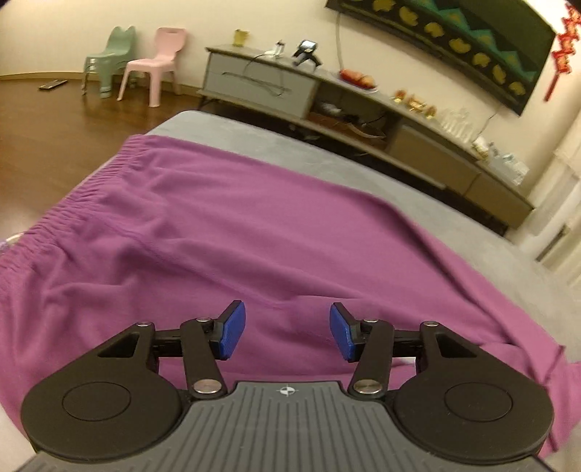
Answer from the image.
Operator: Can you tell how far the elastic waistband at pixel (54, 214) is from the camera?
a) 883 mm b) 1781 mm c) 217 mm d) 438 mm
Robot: c)
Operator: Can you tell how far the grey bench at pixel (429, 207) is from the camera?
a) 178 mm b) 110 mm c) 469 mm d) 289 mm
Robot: c)
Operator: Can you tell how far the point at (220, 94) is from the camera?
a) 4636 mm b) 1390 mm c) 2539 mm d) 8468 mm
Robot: b)
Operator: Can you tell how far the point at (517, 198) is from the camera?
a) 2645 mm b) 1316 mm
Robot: b)
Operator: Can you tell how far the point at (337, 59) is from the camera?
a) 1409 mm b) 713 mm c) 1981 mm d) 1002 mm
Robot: a)
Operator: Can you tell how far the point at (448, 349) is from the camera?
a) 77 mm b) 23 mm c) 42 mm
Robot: a)
